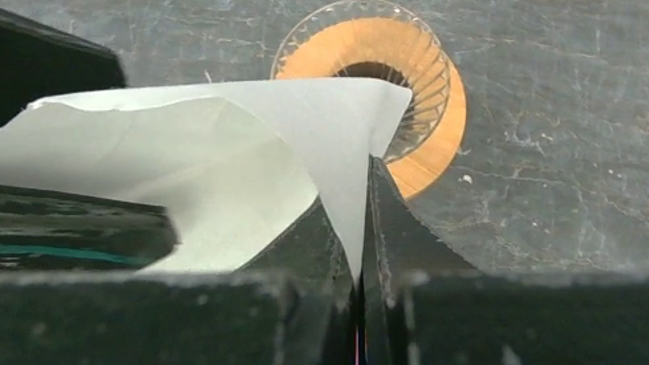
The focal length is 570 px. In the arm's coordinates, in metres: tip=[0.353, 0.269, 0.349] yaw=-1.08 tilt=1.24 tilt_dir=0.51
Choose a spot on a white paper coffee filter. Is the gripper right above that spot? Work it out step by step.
White paper coffee filter: at (206, 154)
Where the gripper would land: (400, 268)
Gap right in the image ≈ -0.034 m
Gap up in the image ≈ 0.000 m
Image right, in the arm's axes = (cos(yaw), sin(yaw)) = (cos(-1.08), sin(-1.08)) = (0.471, -0.882)
Image up, in the arm's axes = (-sin(yaw), cos(yaw)) = (0.882, 0.471)
Move = gap right × image right + gap up × image up = -0.034 × (0.471, -0.882) + 0.000 × (0.882, 0.471) = (-0.016, 0.030) m
Target = tip + move = (0.353, 0.269) + (-0.016, 0.030) = (0.337, 0.299) m
Length of the move = √((-0.016)² + 0.030²) = 0.034 m
Lined up (within 0.02 m)? 0.034 ≥ 0.02, so no
